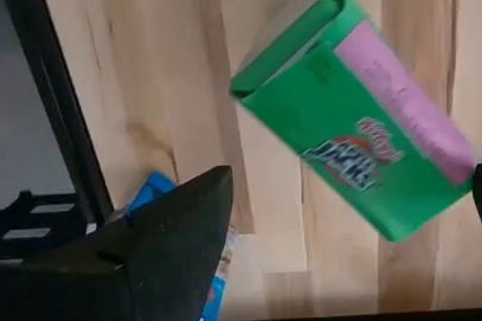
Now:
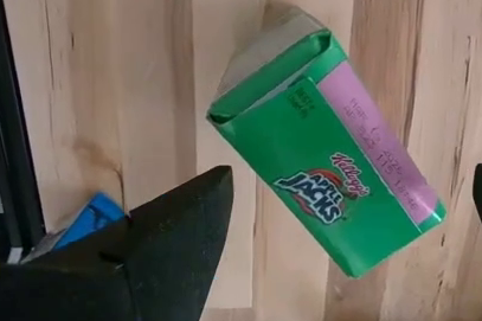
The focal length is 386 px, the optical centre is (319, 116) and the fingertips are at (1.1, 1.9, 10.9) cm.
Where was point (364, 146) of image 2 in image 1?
[391, 109]
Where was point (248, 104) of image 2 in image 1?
[267, 76]
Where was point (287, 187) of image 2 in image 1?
[316, 157]
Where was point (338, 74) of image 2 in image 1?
[357, 35]
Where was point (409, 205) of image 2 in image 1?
[446, 168]
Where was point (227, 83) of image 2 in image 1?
[249, 56]
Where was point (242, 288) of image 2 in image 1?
[296, 252]
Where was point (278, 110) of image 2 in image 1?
[298, 79]
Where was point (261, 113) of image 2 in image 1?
[281, 84]
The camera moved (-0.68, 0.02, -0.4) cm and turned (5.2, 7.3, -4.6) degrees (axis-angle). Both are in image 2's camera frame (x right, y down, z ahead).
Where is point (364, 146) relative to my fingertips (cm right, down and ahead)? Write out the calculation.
In image 1: (391, 109)
Lens distortion: small
Corrected for the turn = (391, 109) rotated by (-5.2, -7.3, 4.6) degrees = (340, 148)
Disparity in x = 340 − 364 = -24 px
Pixels from centre = 340 − 319 = 21 px
Depth = (focal length × move right − pixels from centre × move ahead) / disparity = (386 × (-0.68) − 21 × (-0.4)) / (-24) = (-262.48 − (-8.4)) / (-24) = -254.08 / (-24) = 10.6 cm
Right of the camera = (x − centre x) × depth / focal length = (364 − 319) × 10.6 / 386 = 1.2 cm
Down from the camera = (y − centre y) × depth / focal length = (146 − 116) × 10.6 / 386 = 0.8 cm
From the fingertips = (right, down, depth) − fingertips = (1.2, 0.8, 10.6) − (1.1, 1.9, 10.9) = (0.1, -1.1, -0.3) cm
If I closed now, would that point be between the fingertips? maybe
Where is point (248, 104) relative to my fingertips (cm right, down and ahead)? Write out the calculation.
In image 1: (267, 76)
Lens distortion: small
Corrected for the turn = (267, 76) rotated by (-5.2, -7.3, 4.6) degrees = (218, 105)
Disparity in x = 218 − 248 = -30 px
Pixels from centre = 218 − 319 = -101 px
Depth = (focal length × move right − pixels from centre × move ahead) / disparity = (386 × (-0.68) − (-101) × (-0.4)) / (-30) = (-262.48 − 40.4) / (-30) = -302.88 / (-30) = 10.1 cm
Right of the camera = (x − centre x) × depth / focal length = (248 − 319) × 10.1 / 386 = -1.9 cm
Down from the camera = (y − centre y) × depth / focal length = (104 − 116) × 10.1 / 386 = -0.3 cm
From the fingertips = (right, down, depth) − fingertips = (-1.9, -0.3, 10.1) − (1.1, 1.9, 10.9) = (-3.0, -2.2, -0.8) cm
If I closed now, would that point be between the fingertips? no
